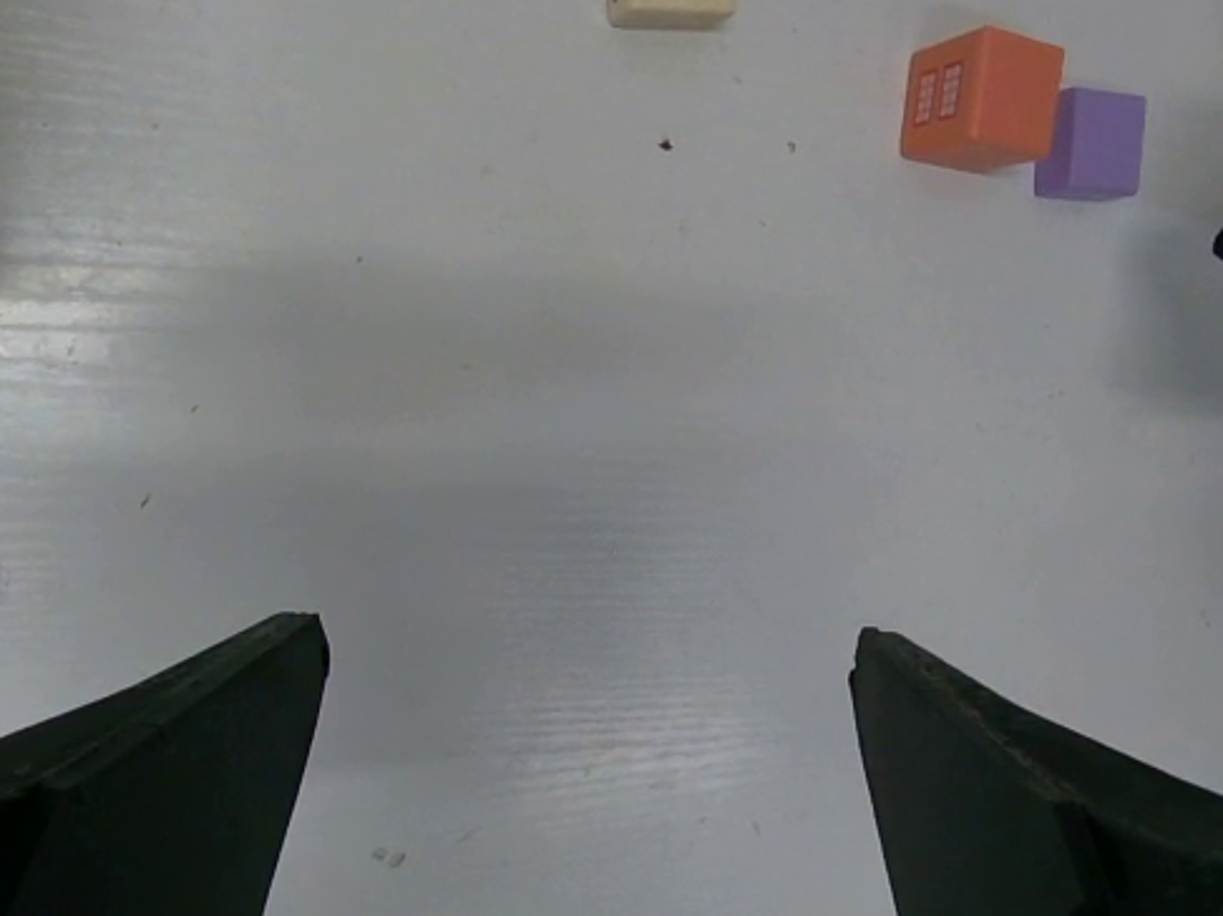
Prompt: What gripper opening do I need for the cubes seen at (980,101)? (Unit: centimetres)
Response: 4.2 centimetres

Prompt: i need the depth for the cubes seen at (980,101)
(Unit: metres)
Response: 0.260 metres

